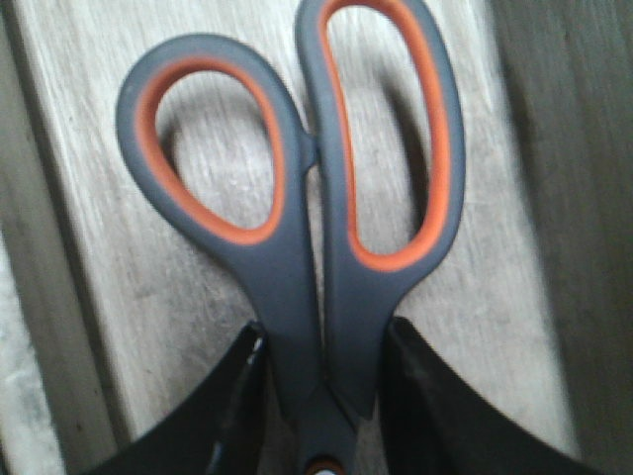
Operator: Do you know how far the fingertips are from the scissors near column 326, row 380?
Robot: 0.3 inches
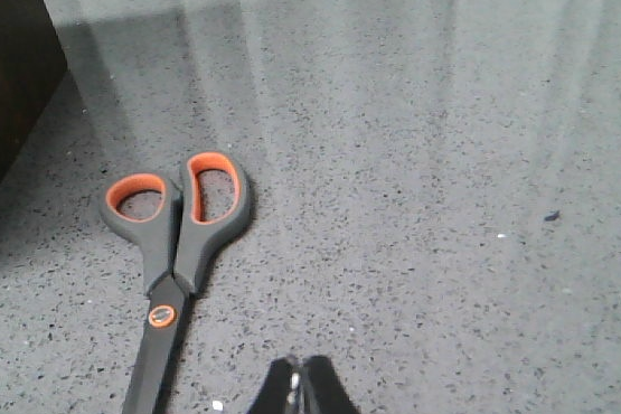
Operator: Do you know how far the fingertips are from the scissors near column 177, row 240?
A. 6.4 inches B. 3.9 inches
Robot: A.
